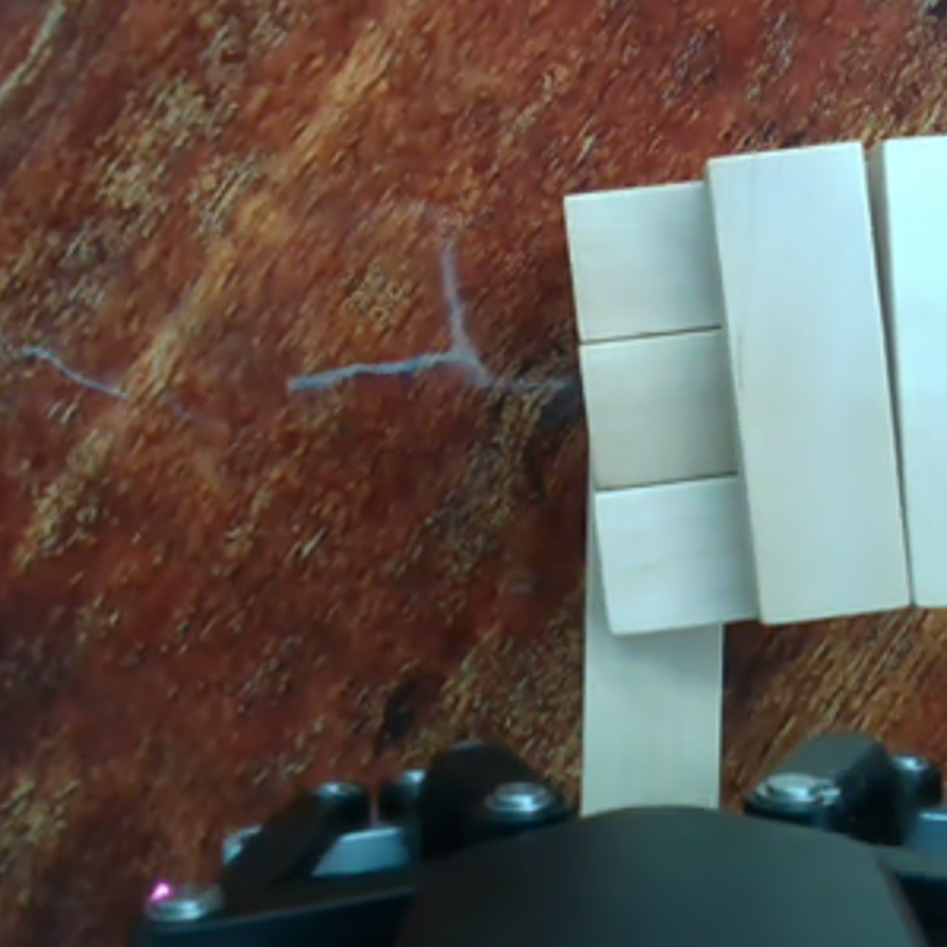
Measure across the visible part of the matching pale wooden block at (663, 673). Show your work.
Actual size ≈ 2.4 cm
Edges: (583, 672), (719, 675)
Apparent size = √((719 - 583)² + (675 - 672)²) = 136 px
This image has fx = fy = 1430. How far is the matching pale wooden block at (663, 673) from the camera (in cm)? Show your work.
Distance from the camera = focal length · actual size / apparent size = 1430 · 2.4 / 136 = 25.2 cm
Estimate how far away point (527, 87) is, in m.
0.328
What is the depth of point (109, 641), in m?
0.327
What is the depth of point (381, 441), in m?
0.329
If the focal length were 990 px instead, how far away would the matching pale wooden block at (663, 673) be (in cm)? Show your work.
Distance from the camera = focal length · actual size / apparent size = 990 · 2.4 / 136 = 17.5 cm
